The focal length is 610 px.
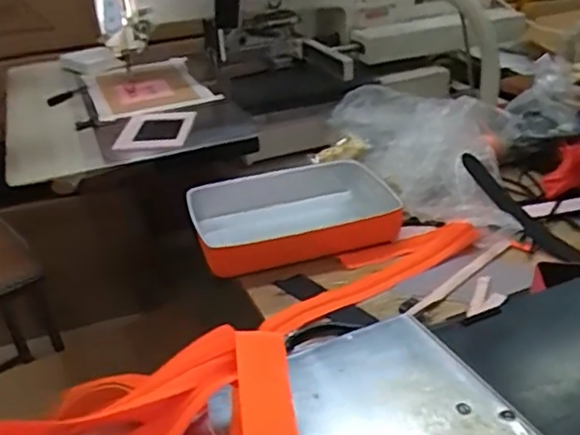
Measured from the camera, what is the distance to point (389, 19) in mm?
1325

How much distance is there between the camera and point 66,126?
1.003 meters

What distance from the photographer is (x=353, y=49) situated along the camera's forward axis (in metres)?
1.267

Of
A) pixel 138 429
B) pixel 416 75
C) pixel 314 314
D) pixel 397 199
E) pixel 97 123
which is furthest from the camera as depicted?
pixel 416 75

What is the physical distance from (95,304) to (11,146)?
80.1 centimetres

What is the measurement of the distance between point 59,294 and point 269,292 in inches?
43.09

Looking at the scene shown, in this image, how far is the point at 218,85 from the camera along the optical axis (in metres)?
1.208

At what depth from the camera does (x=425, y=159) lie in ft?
2.792

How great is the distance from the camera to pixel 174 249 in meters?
1.619

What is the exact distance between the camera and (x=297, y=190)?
35.47 inches

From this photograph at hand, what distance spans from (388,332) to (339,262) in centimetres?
26.1

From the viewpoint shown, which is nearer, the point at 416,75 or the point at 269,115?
the point at 269,115

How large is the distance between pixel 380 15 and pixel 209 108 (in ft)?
1.532

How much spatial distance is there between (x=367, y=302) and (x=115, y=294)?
112.9cm

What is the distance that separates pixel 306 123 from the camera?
1.087m

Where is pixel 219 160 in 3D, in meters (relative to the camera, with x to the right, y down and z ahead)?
(-0.116, -0.094, 1.006)

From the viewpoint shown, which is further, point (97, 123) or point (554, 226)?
point (97, 123)

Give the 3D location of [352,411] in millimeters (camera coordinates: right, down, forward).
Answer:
(49, 150, 468)

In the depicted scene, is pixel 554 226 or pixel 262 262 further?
pixel 554 226

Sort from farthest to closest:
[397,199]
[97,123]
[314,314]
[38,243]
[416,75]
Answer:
[38,243] → [416,75] → [97,123] → [397,199] → [314,314]

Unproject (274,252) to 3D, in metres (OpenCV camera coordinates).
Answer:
(-0.019, 0.043, 0.737)

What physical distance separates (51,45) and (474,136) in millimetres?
1109

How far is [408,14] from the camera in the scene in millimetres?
1350
